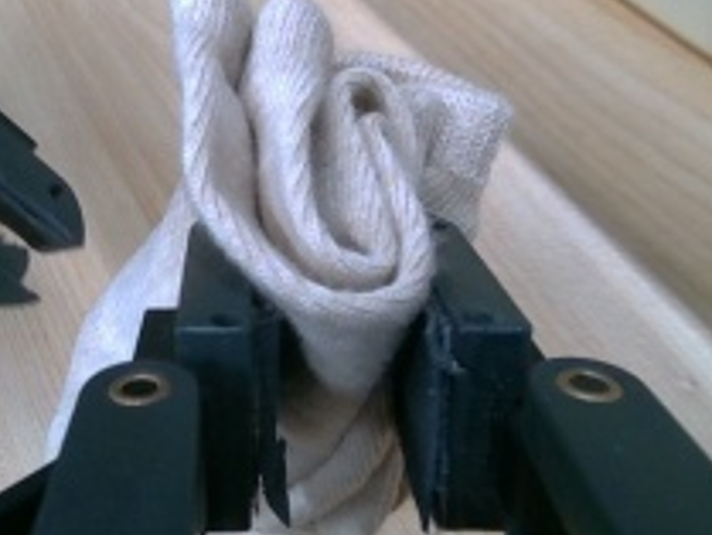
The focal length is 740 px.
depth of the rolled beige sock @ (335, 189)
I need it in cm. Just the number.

8.5

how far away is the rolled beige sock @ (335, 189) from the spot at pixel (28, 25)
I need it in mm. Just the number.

208

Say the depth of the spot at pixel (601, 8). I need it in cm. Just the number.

18.9

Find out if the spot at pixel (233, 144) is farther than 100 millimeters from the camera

No.

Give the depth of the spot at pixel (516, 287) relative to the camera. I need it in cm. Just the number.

17.1

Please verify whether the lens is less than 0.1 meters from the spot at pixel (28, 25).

No.

